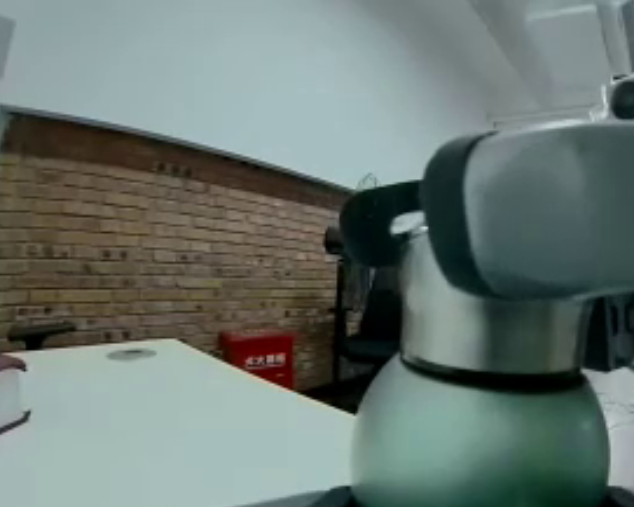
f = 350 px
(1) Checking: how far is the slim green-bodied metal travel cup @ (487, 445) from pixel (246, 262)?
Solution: 2.2 meters
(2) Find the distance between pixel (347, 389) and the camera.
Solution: 2.4 meters
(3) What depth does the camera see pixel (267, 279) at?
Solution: 2.3 meters
